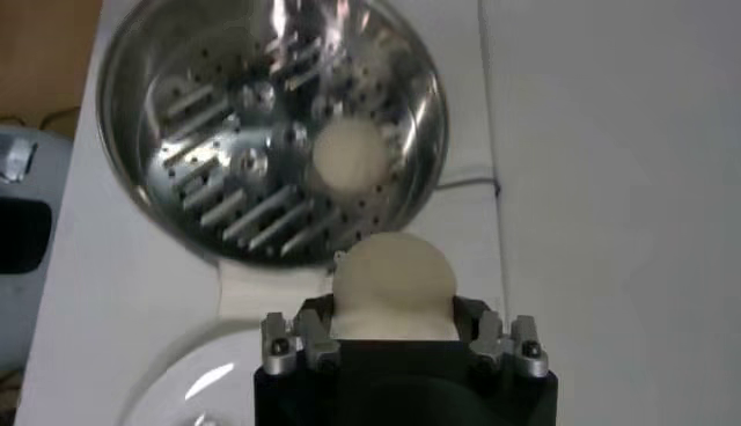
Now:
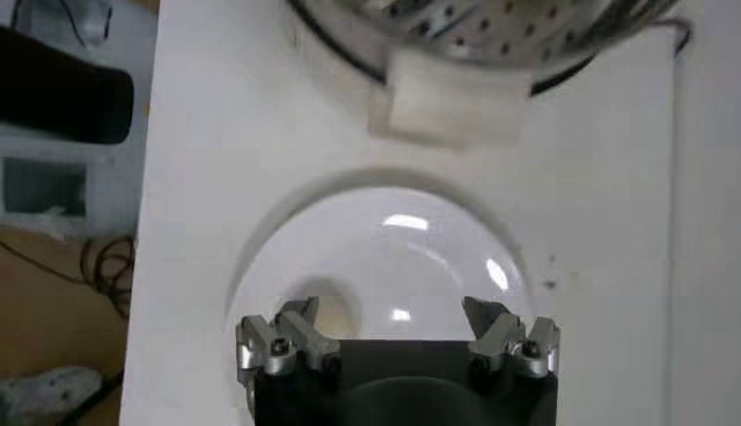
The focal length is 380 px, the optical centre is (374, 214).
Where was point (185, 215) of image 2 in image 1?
[72, 369]
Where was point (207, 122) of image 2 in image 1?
[101, 281]
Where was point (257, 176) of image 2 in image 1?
[145, 326]
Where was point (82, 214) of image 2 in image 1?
out of view
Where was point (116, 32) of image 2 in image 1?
[39, 166]
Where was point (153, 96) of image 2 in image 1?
[51, 262]
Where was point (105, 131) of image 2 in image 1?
[19, 263]
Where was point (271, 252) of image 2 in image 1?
[152, 398]
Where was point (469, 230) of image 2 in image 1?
hidden
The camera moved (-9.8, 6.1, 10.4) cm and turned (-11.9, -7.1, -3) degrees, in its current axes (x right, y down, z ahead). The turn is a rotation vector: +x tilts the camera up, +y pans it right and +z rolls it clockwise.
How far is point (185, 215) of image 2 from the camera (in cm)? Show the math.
Match in image 1: (72, 369)
Lens distortion: small
Without the rotation = (72, 369) rotated by (11.9, 7.1, 3) degrees = (151, 262)
Shift in y = 262 - 215 = 47 px
Pixels from centre = 262 - 214 = 48 px
Depth = (focal length * move down - pixels from centre * move ahead) / shift = (380 * 6.1 - 48 * 10.4) / 47 = (2318 - 499.2) / 47 = 1818.8 / 47 = 38.7 cm
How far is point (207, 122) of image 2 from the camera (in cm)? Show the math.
Match in image 1: (101, 281)
Lens distortion: small
Without the rotation = (101, 281) rotated by (11.9, 7.1, 3) degrees = (168, 187)
Shift in y = 187 - 122 = 65 px
Pixels from centre = 187 - 214 = -27 px
Depth = (focal length * move down - pixels from centre * move ahead) / shift = (380 * 6.1 - (-27) * 10.4) / 65 = (2318 - (-280.8)) / 65 = 2598.8 / 65 = 40.0 cm
